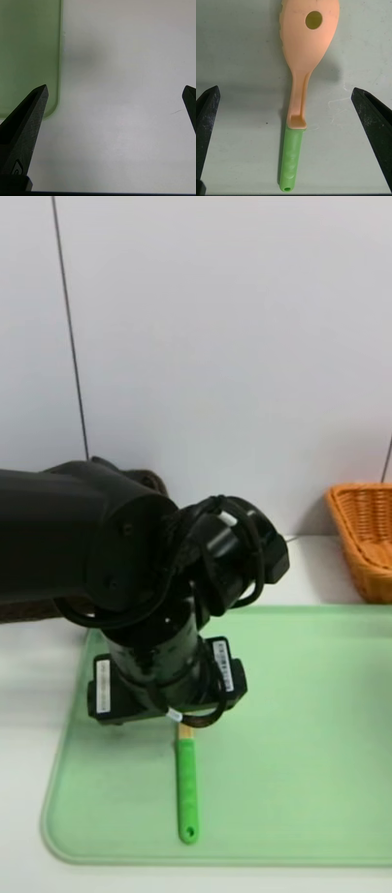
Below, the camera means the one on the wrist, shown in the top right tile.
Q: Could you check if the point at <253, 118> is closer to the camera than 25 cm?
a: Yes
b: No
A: a
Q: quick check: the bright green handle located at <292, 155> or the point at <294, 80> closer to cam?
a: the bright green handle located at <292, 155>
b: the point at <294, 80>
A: b
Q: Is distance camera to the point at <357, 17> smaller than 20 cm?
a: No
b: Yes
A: b
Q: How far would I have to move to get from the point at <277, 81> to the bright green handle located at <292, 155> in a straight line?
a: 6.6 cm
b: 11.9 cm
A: a
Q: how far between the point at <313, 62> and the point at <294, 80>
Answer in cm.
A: 1.8 cm.
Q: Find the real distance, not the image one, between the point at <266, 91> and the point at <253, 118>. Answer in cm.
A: 2.6 cm.
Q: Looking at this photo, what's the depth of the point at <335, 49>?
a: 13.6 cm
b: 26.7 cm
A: a
